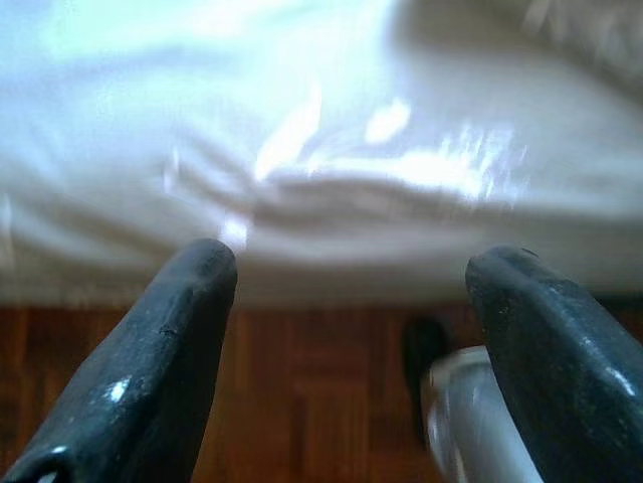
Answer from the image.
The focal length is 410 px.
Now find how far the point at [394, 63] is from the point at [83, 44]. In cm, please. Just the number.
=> 22.6
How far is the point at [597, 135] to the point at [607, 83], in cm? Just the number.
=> 3.2
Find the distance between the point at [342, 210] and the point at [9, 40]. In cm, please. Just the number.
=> 28.5
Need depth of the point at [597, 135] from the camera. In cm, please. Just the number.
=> 22.8
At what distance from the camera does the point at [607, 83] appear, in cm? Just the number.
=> 23.0
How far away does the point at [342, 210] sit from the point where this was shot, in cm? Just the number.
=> 25.6
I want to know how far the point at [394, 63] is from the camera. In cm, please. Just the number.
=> 25.3
